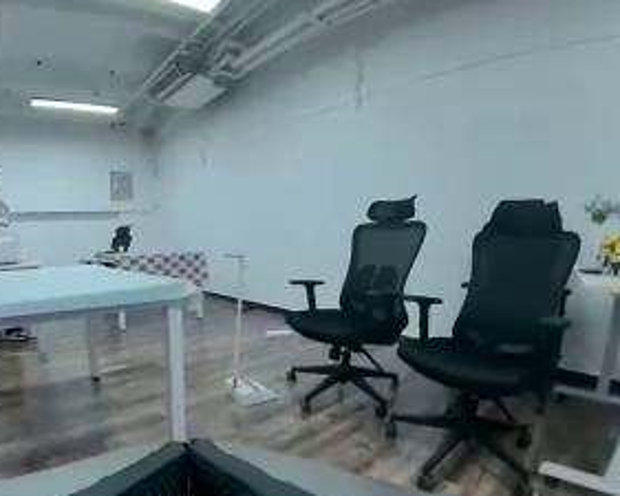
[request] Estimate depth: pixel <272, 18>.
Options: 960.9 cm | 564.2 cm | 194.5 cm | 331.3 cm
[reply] 331.3 cm
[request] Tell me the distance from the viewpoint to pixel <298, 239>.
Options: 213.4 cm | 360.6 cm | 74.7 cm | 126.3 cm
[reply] 360.6 cm
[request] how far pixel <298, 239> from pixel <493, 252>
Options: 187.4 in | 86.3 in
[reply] 86.3 in
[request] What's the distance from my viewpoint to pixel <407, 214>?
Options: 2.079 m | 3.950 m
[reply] 2.079 m
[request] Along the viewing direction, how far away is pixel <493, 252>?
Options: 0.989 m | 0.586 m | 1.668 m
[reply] 1.668 m
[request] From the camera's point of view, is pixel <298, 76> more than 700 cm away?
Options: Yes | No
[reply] No
